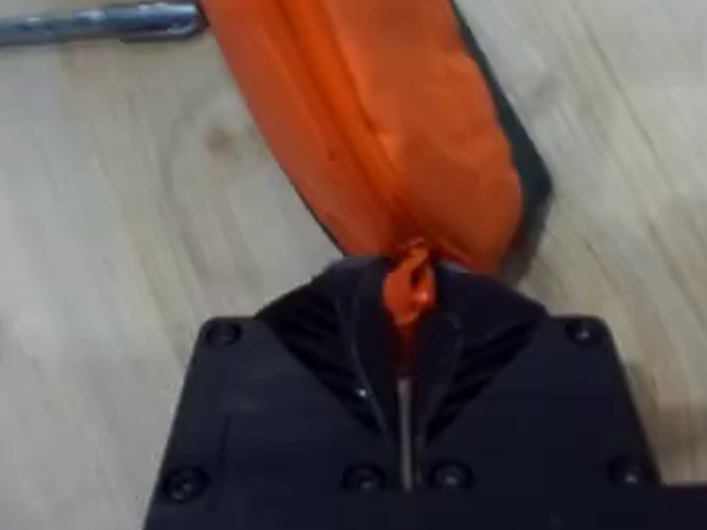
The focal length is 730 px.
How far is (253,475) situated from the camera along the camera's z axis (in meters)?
0.131

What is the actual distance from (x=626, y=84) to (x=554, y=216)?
5.5 centimetres

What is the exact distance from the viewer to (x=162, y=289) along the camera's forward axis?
299 millimetres

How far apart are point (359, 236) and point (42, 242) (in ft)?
0.561

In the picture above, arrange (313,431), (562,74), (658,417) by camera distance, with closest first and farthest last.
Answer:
(313,431) < (658,417) < (562,74)

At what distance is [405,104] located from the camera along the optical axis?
21.1cm

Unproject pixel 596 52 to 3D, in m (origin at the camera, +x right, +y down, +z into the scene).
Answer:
(0.090, -0.079, 0.262)

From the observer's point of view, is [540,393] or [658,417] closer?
[540,393]

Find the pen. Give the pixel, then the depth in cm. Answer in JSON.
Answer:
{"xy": [62, 22], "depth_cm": 32.1}

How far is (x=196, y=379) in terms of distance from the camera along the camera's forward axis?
6.05 inches

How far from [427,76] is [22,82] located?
207 mm

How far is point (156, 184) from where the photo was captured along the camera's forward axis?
12.06 inches

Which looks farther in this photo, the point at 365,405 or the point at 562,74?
the point at 562,74

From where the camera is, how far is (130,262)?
30.5cm

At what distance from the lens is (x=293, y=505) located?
0.118 meters

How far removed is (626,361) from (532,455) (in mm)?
135

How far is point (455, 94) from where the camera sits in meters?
0.217

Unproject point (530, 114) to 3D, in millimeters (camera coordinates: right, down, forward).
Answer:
(66, -56, 266)
